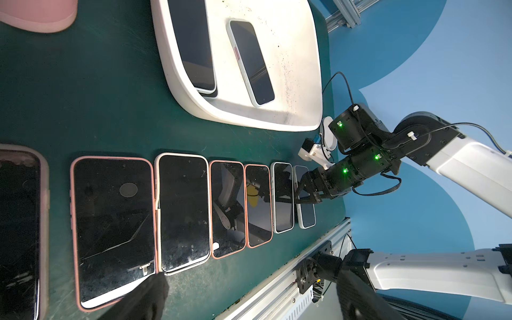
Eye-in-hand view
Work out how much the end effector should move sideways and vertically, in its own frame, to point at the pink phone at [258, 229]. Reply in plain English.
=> Shift 0.011 metres right and 0.170 metres down.
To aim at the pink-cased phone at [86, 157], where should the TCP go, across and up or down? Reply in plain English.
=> You'd go 0.172 metres left and 0.016 metres up.
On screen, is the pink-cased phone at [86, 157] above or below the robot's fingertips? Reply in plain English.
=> The pink-cased phone at [86, 157] appears above the robot's fingertips in the photo.
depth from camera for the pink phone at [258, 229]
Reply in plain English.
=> Depth: 0.355 metres.
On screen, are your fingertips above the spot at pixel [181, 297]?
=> Yes.
